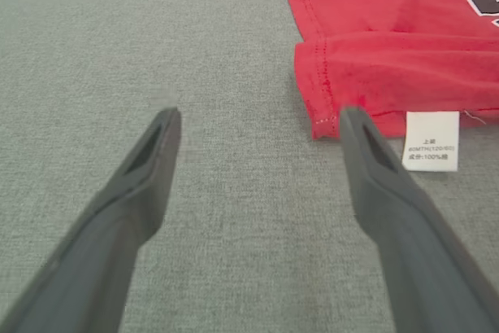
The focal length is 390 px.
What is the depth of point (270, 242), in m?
0.18
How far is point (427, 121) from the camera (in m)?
0.20
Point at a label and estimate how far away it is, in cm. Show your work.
Pixel: (430, 142)
Opposite edges: (429, 171), (431, 112)
Span in pixels = sqrt((431 - 429)^2 + (171 - 112)^2) = 59 px
Physical span: about 3.1 cm
Distance = focal length * physical span / span in pixels = 390 * 3.1 / 59 = 20.5 cm
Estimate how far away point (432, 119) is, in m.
0.20
